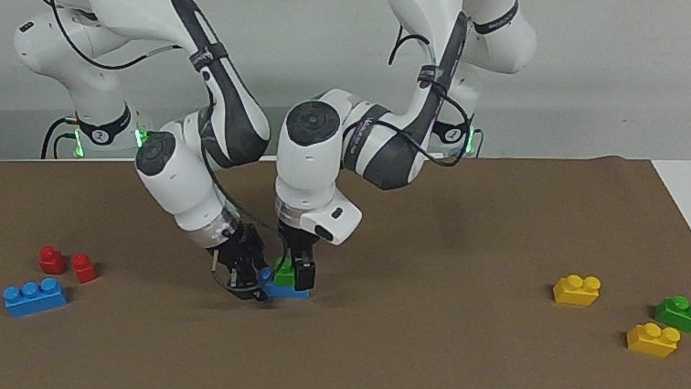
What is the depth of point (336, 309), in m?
1.023
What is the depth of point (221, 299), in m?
1.032
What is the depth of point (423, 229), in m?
1.136
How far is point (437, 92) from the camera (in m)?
0.754
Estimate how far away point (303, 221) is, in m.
0.818
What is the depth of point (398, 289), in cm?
104.9
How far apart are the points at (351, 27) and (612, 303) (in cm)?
109.7
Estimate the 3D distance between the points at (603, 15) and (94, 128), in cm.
152.2
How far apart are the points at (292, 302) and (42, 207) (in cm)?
55.7
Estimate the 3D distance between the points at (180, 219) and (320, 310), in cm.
32.1
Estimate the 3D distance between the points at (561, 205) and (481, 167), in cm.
18.3
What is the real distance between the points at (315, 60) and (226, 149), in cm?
107.2
